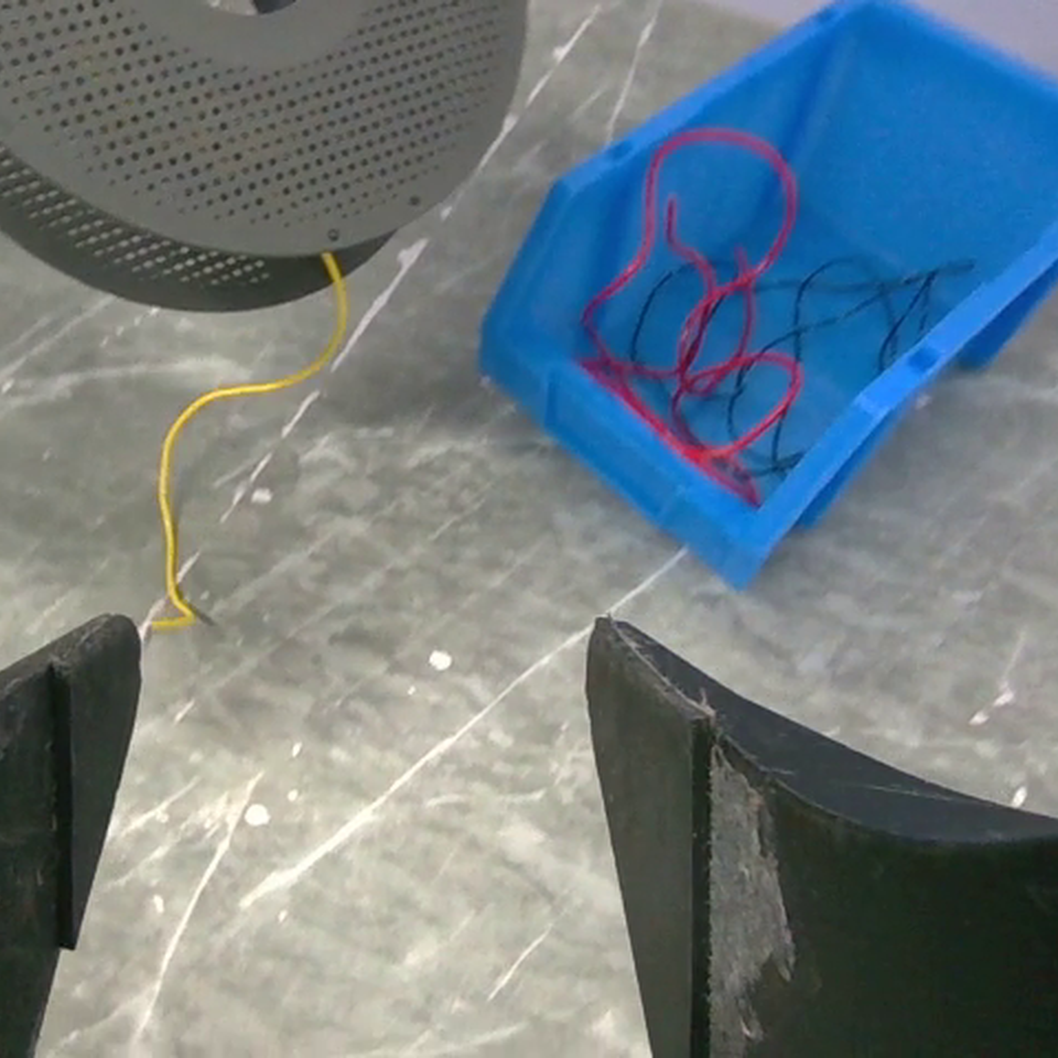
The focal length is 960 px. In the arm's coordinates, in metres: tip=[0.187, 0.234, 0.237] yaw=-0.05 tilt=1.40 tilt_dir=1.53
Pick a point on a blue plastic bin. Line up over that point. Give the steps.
Blue plastic bin: pixel (968, 170)
Going straight down, the gripper lands at: (402, 898)
Offset right in the image ≈ 0.260 m
Offset up in the image ≈ 0.303 m
Image right, in the arm's axes = (cos(yaw), sin(yaw)) = (cos(-0.05), sin(-0.05)) = (0.999, -0.050)
Image up, in the arm's axes = (-sin(yaw), cos(yaw)) = (0.050, 0.999)
Move = offset right × image right + offset up × image up = 0.260 × (0.999, -0.050) + 0.303 × (0.050, 0.999) = (0.275, 0.290) m
Goal = tip + move = (0.187, 0.234) + (0.275, 0.290) = (0.462, 0.524) m
Distance to move = √(0.275² + 0.290²) = 0.400 m
Lined up already (within 0.02 m)? 0.400 ≥ 0.02, so no
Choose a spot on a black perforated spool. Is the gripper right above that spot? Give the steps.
Black perforated spool: pixel (184, 142)
Going straight down, the gripper lands at: (402, 898)
Offset right in the image ≈ -0.057 m
Offset up in the image ≈ 0.168 m
Image right, in the arm's axes = (cos(yaw), sin(yaw)) = (cos(-0.05), sin(-0.05)) = (0.999, -0.050)
Image up, in the arm's axes = (-sin(yaw), cos(yaw)) = (0.050, 0.999)
Move = offset right × image right + offset up × image up = -0.057 × (0.999, -0.050) + 0.168 × (0.050, 0.999) = (-0.049, 0.171) m
Goal = tip + move = (0.187, 0.234) + (-0.049, 0.171) = (0.138, 0.405) m
Distance to move = √((-0.049)² + 0.171²) = 0.178 m
Lined up (within 0.02 m)? 0.178 ≥ 0.02, so no
